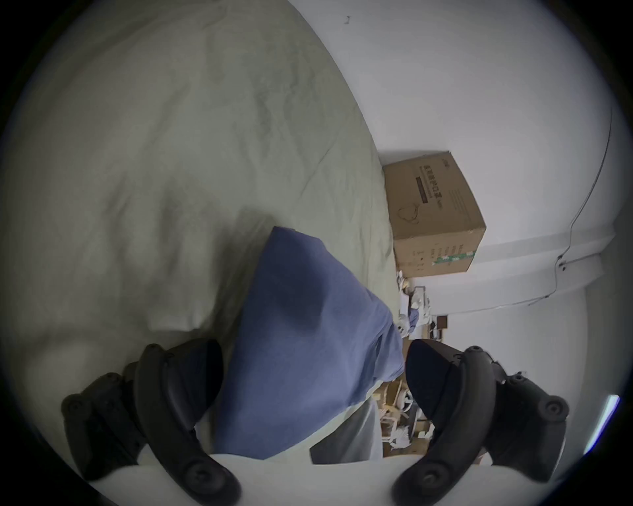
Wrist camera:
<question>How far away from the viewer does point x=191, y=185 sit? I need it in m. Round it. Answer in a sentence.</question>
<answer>Point x=191, y=185 appears at a camera distance of 0.08m.</answer>
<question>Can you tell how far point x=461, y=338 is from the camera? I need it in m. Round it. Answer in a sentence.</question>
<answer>Seen from the camera, point x=461, y=338 lies at a depth of 2.49m.</answer>
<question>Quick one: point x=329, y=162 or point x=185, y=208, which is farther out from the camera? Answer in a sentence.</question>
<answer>Between point x=185, y=208 and point x=329, y=162, the greater distance from the camera belongs to point x=329, y=162.</answer>
